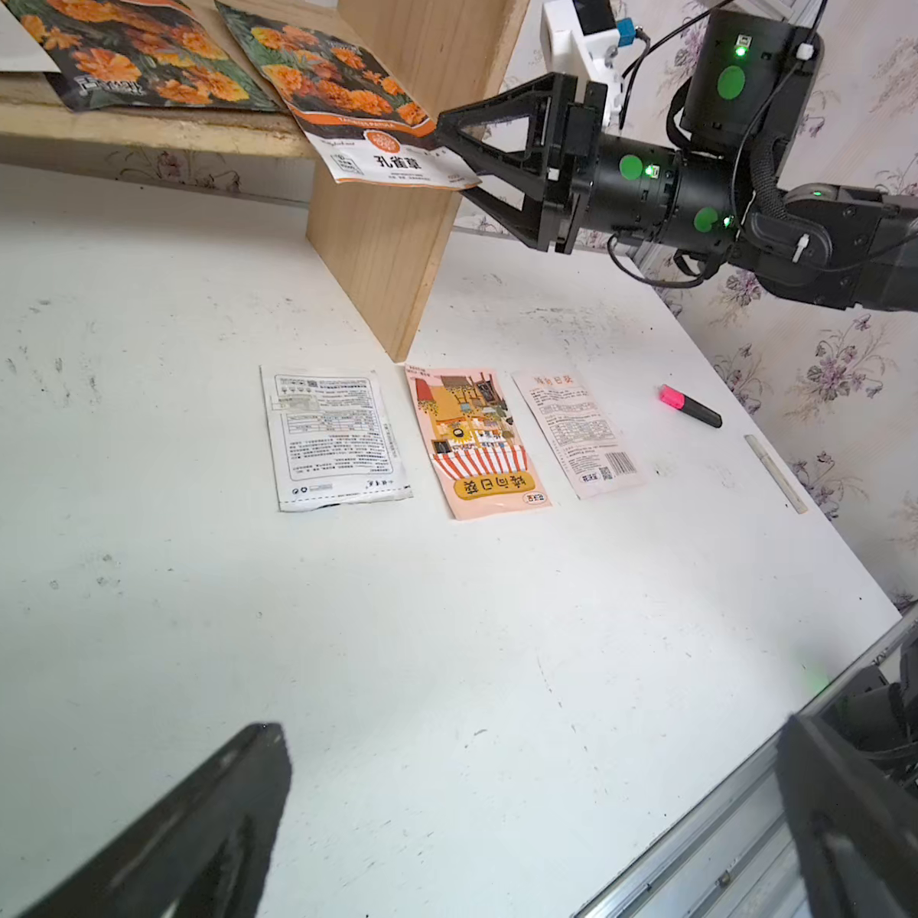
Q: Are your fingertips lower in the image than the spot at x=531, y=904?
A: No
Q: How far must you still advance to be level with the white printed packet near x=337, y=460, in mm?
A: Around 329 millimetres
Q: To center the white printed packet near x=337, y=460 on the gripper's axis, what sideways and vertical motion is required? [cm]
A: Left 16.8 centimetres, then down 11.7 centimetres
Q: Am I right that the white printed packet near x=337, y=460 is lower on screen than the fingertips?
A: No
